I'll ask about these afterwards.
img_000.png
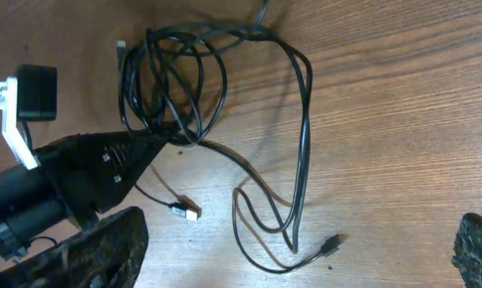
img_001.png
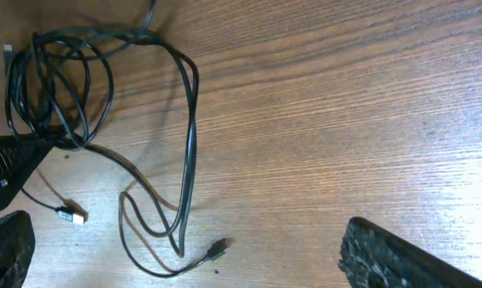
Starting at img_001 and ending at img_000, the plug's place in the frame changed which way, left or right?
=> right
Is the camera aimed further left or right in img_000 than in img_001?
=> left
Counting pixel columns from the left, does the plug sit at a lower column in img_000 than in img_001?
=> no
